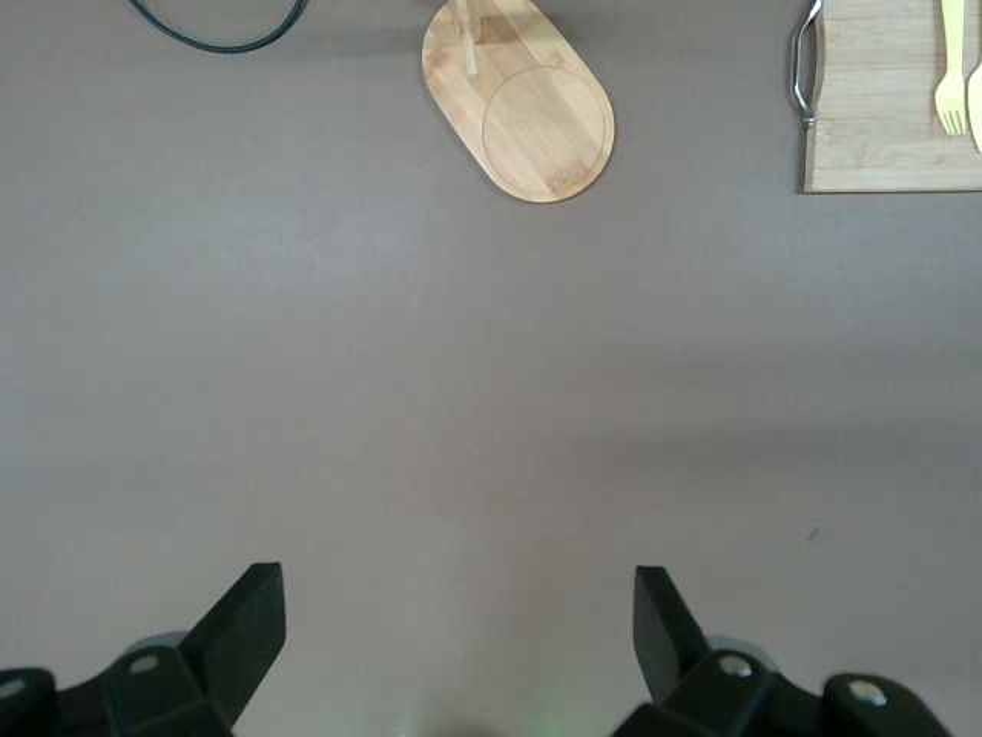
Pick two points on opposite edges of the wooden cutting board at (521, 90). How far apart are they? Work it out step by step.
True span ≈ 13.4 cm
Opposite edges: (462, 139), (573, 50)
Span in pixels = √((573 - 462)² + (139 - 50)²) = 142 px
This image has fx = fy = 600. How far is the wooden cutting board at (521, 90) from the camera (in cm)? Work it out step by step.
Depth = focal length × true span / span in pixels = 600 × 13.4 / 142 = 56.6 cm
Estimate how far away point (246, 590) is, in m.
0.134
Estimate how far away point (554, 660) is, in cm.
66.2
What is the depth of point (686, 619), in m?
0.124
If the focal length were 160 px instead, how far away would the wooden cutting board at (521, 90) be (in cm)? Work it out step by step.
Depth = focal length × true span / span in pixels = 160 × 13.4 / 142 = 15.1 cm
